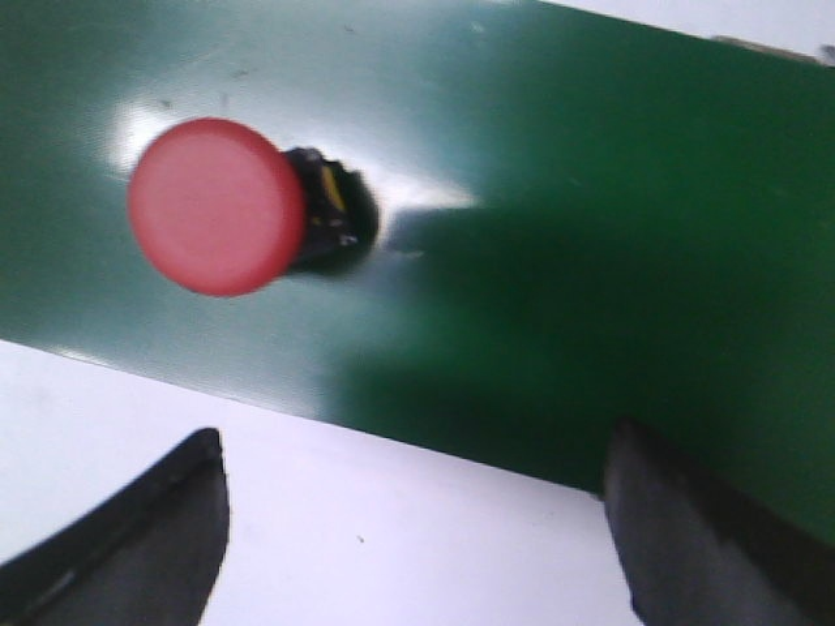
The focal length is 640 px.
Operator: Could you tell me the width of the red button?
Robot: 0.035 m, roughly.
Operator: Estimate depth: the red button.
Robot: Depth: 0.128 m.
